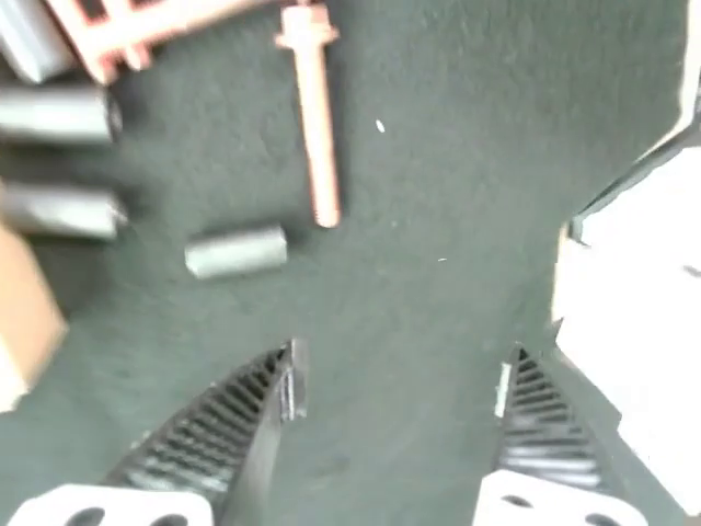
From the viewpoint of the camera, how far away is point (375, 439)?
251 millimetres

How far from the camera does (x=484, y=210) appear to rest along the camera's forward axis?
0.20 m

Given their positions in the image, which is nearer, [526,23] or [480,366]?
[526,23]

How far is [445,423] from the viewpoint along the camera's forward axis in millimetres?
249

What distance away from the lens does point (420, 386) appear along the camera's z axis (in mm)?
237

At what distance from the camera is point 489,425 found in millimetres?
253

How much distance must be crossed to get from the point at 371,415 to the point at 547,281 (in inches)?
4.08

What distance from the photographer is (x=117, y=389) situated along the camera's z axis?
22.5 cm

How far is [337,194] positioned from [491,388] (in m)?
0.13

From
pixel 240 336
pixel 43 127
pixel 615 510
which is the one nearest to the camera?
pixel 615 510

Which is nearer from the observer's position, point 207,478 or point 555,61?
point 207,478

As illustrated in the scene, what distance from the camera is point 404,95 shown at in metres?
0.18

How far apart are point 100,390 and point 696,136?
0.27 meters

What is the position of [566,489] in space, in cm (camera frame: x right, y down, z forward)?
(3.2, 3.3, 7.0)

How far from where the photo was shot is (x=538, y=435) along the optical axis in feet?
0.28

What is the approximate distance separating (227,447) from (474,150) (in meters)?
0.14

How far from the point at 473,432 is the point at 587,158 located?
0.471ft

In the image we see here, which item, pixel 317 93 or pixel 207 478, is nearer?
pixel 207 478

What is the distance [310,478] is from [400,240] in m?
0.14

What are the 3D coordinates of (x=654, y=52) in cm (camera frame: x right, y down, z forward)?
(11.3, -7.3, 17.9)

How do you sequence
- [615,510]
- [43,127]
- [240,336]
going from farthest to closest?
[240,336] > [43,127] > [615,510]

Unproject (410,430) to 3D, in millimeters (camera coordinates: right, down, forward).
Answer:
(35, 88, 249)

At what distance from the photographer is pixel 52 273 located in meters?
0.20
